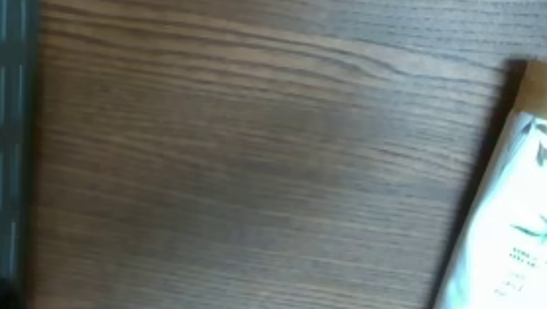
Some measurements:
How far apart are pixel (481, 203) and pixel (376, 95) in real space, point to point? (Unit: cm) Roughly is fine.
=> Roughly 8 centimeters in a straight line.
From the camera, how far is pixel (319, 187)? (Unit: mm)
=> The camera is 348 millimeters from pixel (319, 187).
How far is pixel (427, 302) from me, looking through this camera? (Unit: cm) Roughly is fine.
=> Estimated at 35 centimeters.
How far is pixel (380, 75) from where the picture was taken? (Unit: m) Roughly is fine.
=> It's roughly 0.33 meters from the lens.
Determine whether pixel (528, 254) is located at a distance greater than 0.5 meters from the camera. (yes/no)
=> no
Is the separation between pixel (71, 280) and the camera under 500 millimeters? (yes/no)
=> yes
